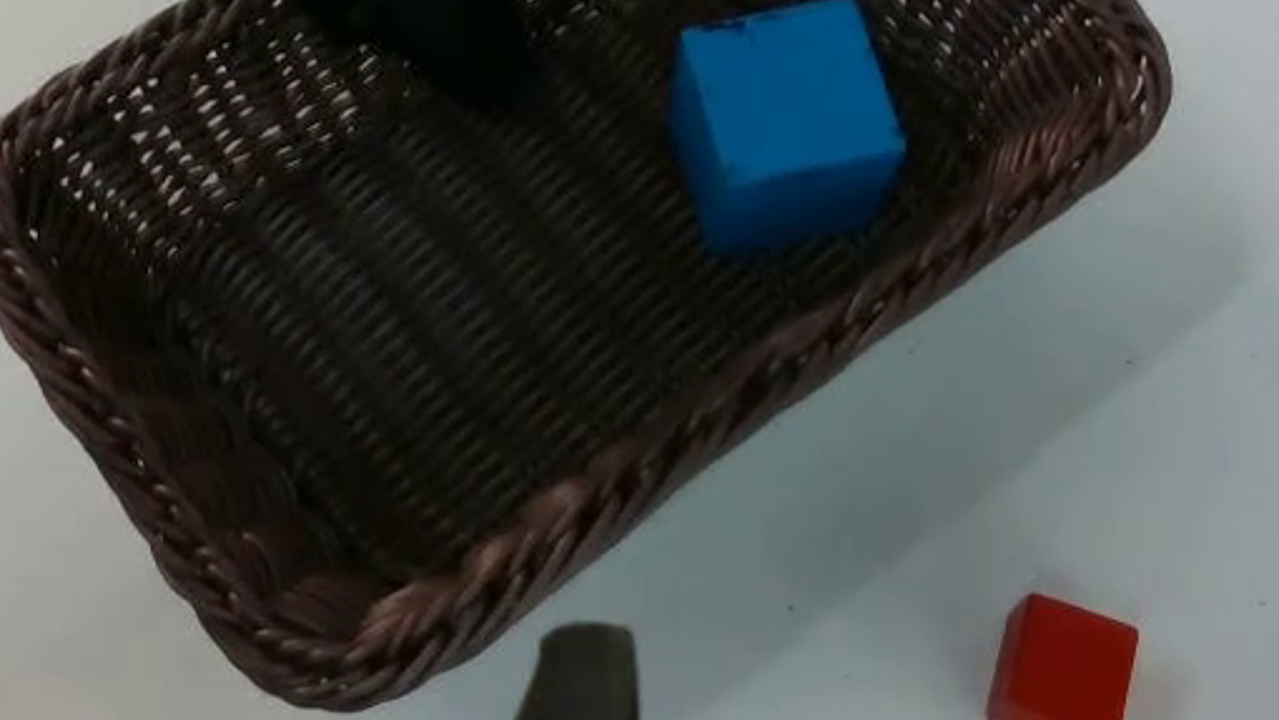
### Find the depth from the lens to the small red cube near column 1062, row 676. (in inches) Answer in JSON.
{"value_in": 15.1}

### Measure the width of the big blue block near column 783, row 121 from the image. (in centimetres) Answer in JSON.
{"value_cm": 6.4}

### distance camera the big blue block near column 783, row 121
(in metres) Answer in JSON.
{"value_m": 0.406}

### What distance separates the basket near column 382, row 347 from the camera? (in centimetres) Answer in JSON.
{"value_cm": 44.5}

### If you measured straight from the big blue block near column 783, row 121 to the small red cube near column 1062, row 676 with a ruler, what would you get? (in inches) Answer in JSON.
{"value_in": 6.2}

